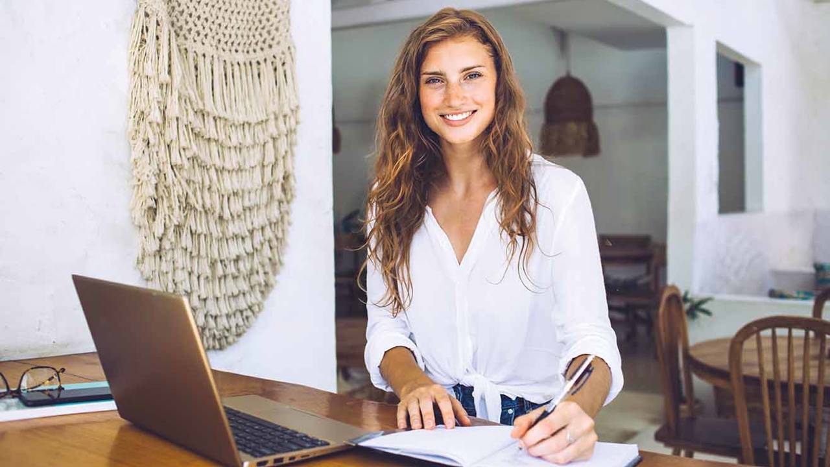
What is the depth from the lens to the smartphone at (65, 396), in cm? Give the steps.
Edge pixels: (19, 400), (110, 391)
True size parallel to the image plane ≈ 14.9 cm
Size in pixels = √((110 − 19)² + (400 − 391)²) = 91 px
Focal length ≈ 890 px
Depth = focal length × true size ÷ size in pixels = 890 × 14.9 ÷ 91 = 145.7 cm
